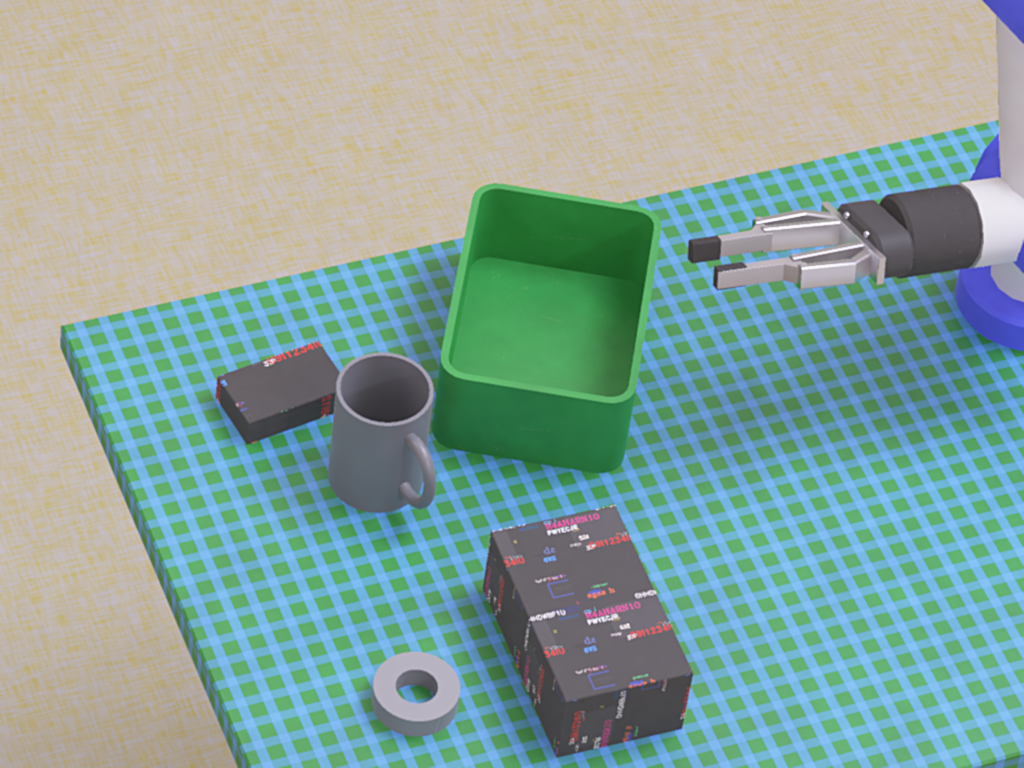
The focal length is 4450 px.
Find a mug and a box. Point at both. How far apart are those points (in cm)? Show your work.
Mug: at (382, 434), depth: about 336.2 cm
Box: at (279, 392), depth: about 346.8 cm
Offset across the image: about 8.9 cm
Depth offset = 346.8 - 336.2 = 10.6 cm
Total distance = sqrt(offset across the image^2 + depth offset^2) = sqrt(8.9^2 + 10.6^2) = 13.8 cm
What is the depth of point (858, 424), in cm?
353.8
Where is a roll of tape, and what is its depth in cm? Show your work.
Position in the image: (415, 713)
Opposite edges: (372, 694), (459, 694)
Apparent span = 459 - 372 = 87 px
Physical span: about 6.5 cm
Depth = focal length * physical span / apparent span = 4450 * 6.5 / 87 = 332.5 cm
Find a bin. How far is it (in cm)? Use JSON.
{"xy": [546, 328], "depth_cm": 357.1}
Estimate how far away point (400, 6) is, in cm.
475.4
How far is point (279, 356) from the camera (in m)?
3.49
